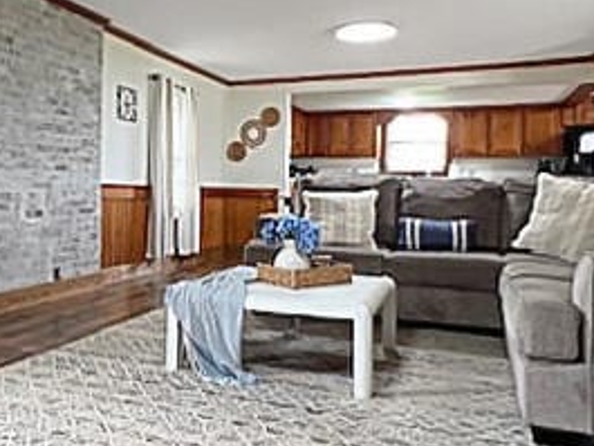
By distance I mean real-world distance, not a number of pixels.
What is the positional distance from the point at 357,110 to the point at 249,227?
2.81 metres

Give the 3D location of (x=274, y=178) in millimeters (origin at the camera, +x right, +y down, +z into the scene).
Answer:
(-289, -552, 9444)

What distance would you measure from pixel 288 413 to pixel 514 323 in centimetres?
90

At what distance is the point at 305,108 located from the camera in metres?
11.3

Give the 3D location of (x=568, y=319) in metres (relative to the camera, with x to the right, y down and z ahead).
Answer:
(0.84, 0.29, 2.73)

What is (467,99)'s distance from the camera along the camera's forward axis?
416 inches

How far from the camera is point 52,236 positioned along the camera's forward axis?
5607 mm

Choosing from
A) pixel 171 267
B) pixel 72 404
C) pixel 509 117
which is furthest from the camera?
pixel 509 117

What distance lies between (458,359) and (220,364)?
4.10 ft

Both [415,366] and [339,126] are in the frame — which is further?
[339,126]

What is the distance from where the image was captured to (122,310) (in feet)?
17.1

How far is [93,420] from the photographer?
2.82 m

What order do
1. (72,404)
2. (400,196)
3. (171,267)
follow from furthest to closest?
1. (171,267)
2. (400,196)
3. (72,404)

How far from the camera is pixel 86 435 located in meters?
2.65

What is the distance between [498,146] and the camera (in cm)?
1106

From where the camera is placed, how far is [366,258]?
4.94m

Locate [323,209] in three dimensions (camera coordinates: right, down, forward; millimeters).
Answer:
(161, -104, 5364)

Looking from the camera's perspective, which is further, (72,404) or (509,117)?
(509,117)

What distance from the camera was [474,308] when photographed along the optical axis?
478 cm

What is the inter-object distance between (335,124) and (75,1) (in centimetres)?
641

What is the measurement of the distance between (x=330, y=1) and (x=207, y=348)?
3.09 metres

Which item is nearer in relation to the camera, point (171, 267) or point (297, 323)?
point (297, 323)

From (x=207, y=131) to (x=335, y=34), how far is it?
9.58 feet
